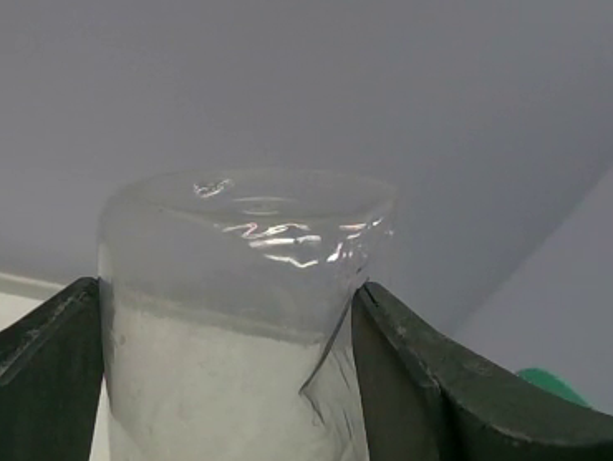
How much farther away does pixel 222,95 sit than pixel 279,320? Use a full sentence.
The front-to-back separation from pixel 279,320 back to pixel 222,95 is 55.4 cm.
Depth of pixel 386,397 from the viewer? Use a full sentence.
The distance from the camera to pixel 386,397 is 10.8 cm.
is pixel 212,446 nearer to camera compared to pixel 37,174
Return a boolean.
True
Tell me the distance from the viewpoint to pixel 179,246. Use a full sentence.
Pixel 179,246 appears at a camera distance of 16.5 cm.
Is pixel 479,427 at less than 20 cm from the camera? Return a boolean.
True
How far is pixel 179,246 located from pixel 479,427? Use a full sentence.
Pixel 179,246 and pixel 479,427 are 11.1 cm apart.
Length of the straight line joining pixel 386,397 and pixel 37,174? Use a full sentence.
Between pixel 386,397 and pixel 37,174, the distance is 67.3 cm.
